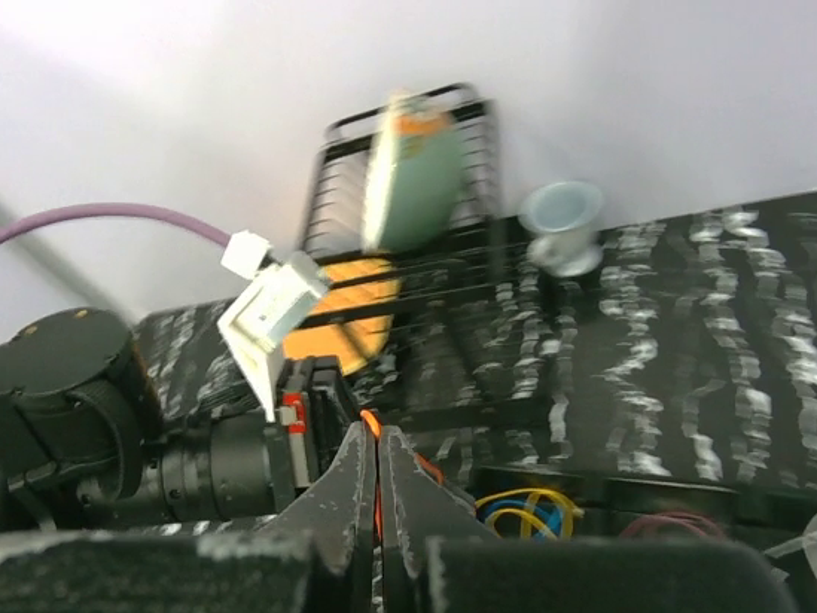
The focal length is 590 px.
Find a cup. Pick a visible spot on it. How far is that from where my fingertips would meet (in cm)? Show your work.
Where the fingertips would meet: at (376, 439), depth ≈ 14.9 cm
Cup: at (561, 212), depth ≈ 72.8 cm
Forward = object depth - fingertip depth = 72.8 - 14.9 = 57.9 cm
Right of the fingertips ≈ 22.5 cm
Down from the fingertips ≈ -20.9 cm
Total distance = √(forward² + right² + down²) = √(57.9² + 22.5² + (-20.9)²) = 65.5 cm
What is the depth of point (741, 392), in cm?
59.6
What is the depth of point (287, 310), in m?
0.268
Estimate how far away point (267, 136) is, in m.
0.729
